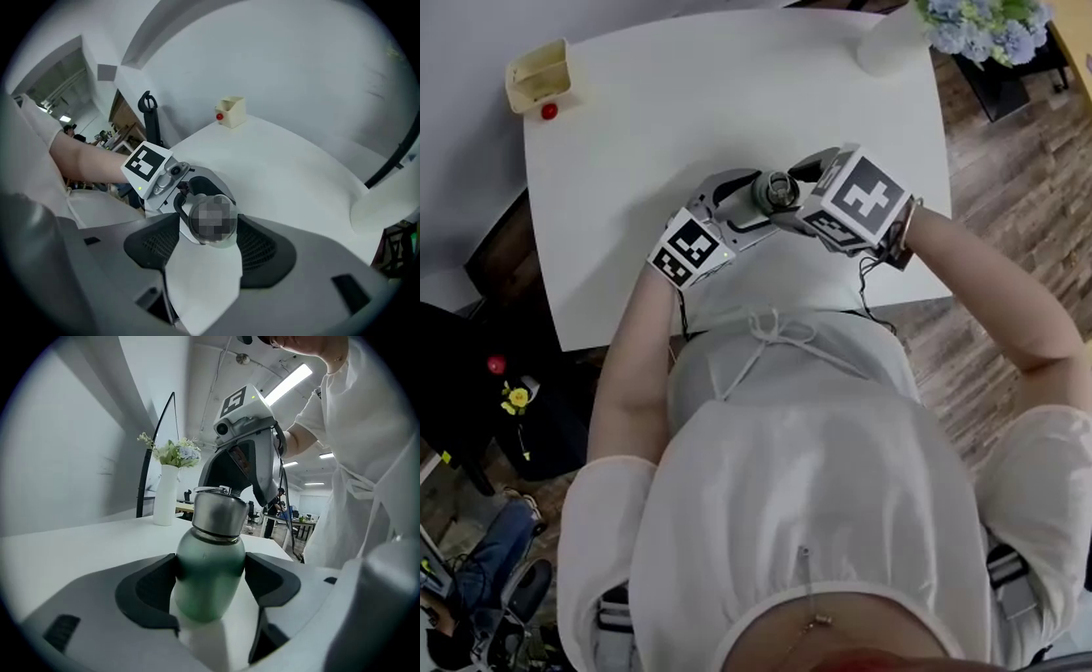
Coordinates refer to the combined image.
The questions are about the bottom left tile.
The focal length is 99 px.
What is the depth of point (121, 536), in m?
0.208
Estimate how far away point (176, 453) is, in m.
0.318
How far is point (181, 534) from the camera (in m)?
0.322
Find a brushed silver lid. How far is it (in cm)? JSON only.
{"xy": [216, 512], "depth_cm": 8.8}
